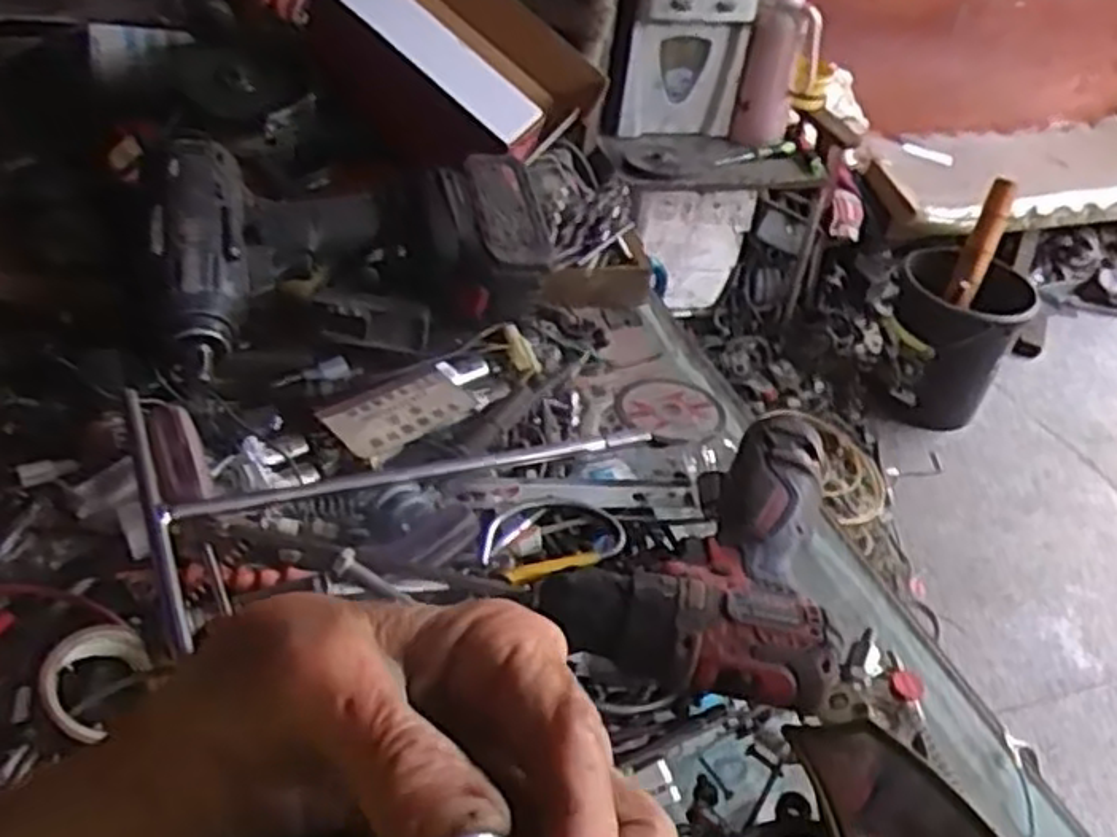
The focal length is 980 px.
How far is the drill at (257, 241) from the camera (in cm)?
66.2
